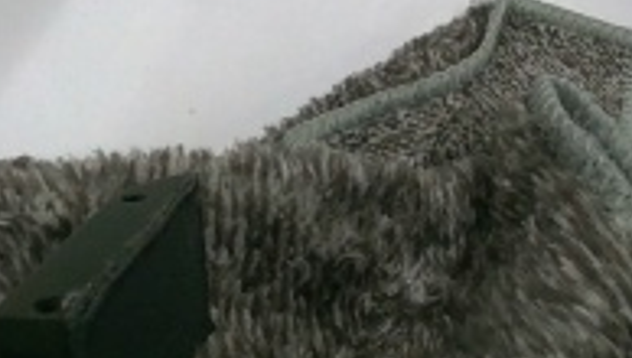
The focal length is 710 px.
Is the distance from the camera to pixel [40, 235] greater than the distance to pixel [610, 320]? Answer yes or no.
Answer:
Yes
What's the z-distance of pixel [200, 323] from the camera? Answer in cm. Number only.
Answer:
10.9
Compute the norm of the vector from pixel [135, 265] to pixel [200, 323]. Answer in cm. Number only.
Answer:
3.4
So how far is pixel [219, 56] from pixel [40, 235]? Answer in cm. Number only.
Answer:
9.2
